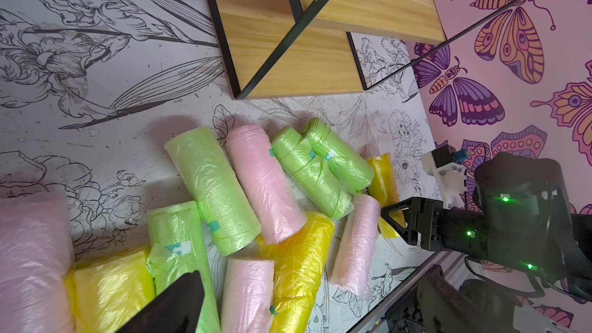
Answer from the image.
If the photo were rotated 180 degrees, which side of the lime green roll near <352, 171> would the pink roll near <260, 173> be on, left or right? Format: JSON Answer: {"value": "right"}
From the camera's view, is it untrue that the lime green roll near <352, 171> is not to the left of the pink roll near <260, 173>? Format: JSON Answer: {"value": "no"}
